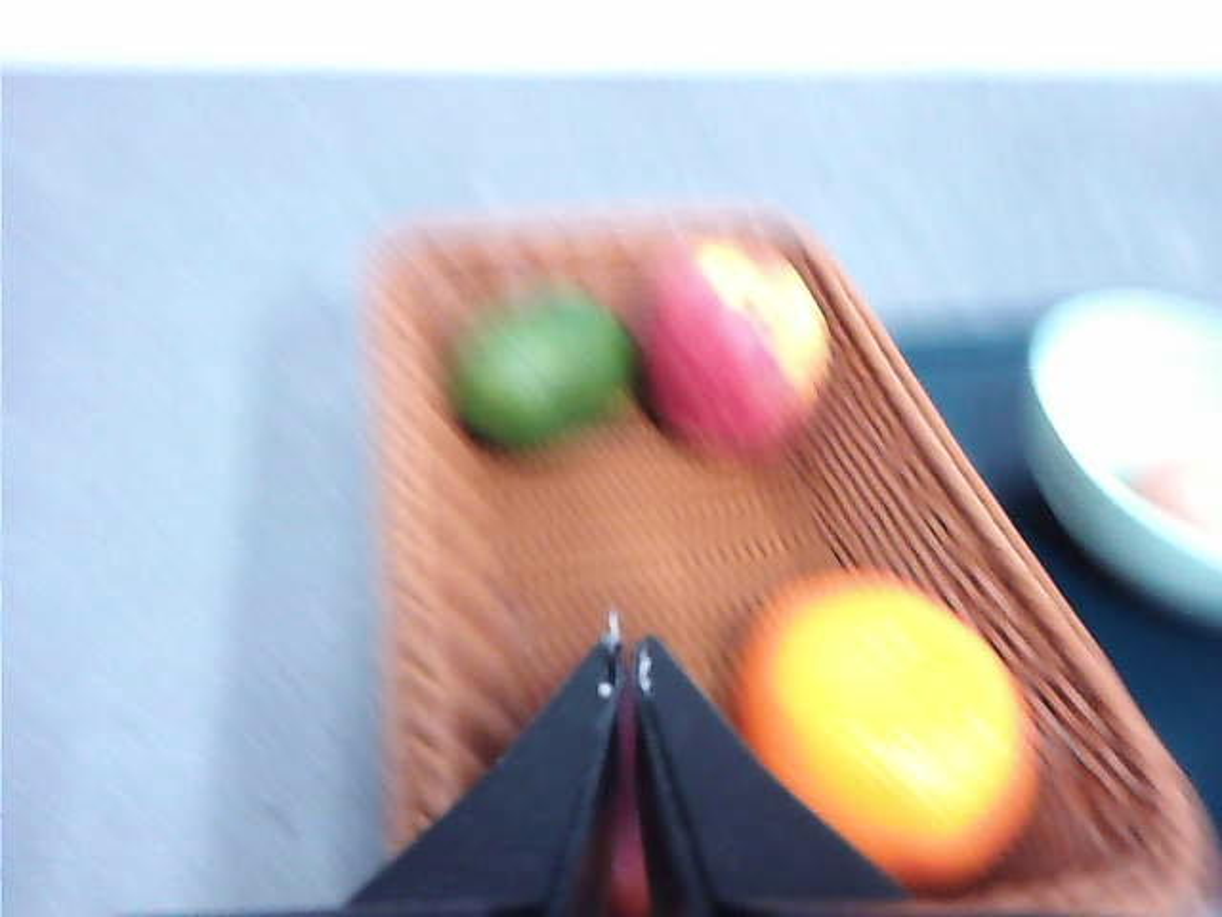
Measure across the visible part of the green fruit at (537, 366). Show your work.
Real span: about 7.5 cm
Edge pixels: (455, 406), (623, 326)
Span in pixels = sqrt((623 - 455)^2 + (406 - 326)^2) = 186 px
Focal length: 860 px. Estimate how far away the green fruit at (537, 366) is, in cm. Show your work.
Distance = focal length * real span / span in pixels = 860 * 7.5 / 186 = 34.7 cm
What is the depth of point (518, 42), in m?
0.667
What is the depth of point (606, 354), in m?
0.338
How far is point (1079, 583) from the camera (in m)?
0.355
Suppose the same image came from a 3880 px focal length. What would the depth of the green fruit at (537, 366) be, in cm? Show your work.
Distance = focal length * real span / span in pixels = 3880 * 7.5 / 186 = 156.5 cm
